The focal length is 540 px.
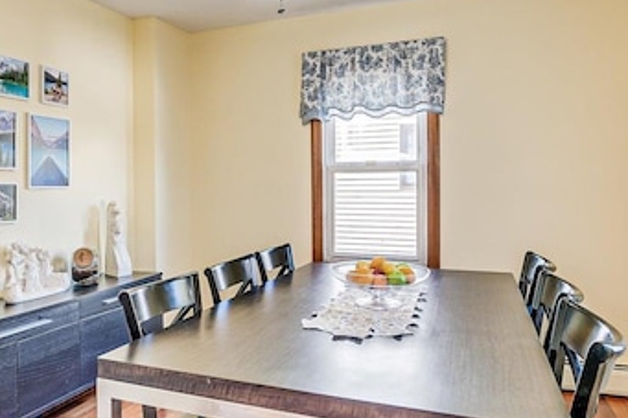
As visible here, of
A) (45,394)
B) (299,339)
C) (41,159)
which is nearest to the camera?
(299,339)

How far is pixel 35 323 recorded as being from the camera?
8.18 ft

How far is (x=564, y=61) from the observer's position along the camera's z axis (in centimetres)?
345

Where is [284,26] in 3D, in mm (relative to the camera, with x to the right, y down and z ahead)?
(-235, -1379, 3992)

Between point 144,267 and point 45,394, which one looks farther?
point 144,267

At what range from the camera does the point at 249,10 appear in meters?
3.73

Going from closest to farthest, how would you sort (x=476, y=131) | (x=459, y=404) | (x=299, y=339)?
(x=459, y=404) < (x=299, y=339) < (x=476, y=131)

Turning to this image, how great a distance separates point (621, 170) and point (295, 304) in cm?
232

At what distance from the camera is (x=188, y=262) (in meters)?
4.27

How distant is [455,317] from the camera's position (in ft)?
6.66

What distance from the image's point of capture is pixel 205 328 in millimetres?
1811

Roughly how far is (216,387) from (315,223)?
264 cm

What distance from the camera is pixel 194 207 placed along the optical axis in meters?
4.30

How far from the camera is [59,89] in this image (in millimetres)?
3168

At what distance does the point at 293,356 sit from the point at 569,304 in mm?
811

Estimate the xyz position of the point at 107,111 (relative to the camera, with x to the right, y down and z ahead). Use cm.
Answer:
(-145, -68, 361)

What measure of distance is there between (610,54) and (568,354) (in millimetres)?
2428

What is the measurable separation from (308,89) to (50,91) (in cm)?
174

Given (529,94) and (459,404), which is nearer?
(459,404)

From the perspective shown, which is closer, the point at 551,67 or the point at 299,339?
the point at 299,339

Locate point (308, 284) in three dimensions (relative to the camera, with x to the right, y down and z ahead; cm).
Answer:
(-4, 36, 264)

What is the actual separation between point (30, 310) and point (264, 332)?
54.2 inches

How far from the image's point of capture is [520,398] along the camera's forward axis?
1.28 m
